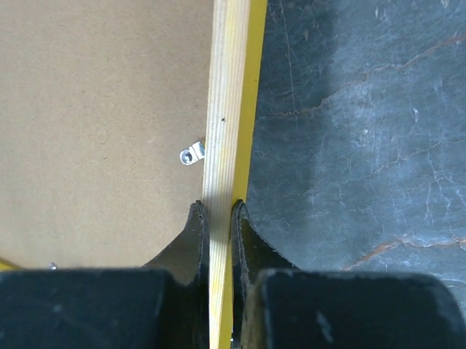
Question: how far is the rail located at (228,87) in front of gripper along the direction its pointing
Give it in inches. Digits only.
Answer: 1.3

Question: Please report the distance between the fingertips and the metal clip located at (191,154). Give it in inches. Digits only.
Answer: 2.9

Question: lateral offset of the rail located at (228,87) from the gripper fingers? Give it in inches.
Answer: 0.1 right

